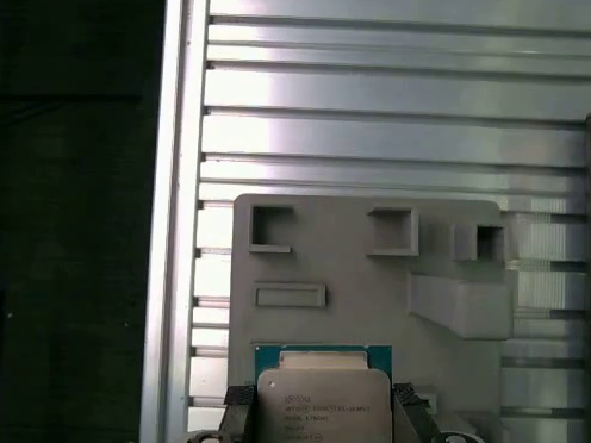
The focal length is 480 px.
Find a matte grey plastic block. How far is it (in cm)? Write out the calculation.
Position in the image: (472, 309)
Opposite edges: (457, 334), (463, 279)
Span in pixels = sqrt((463 - 457)**2 + (334 - 279)**2) = 55 px
True span ~ 2.9 cm
Distance from the camera = focal length * true span / span in pixels = 480 * 2.9 / 55 = 25.3 cm
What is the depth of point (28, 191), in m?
1.25
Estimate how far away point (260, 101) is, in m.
0.40
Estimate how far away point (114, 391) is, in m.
1.20
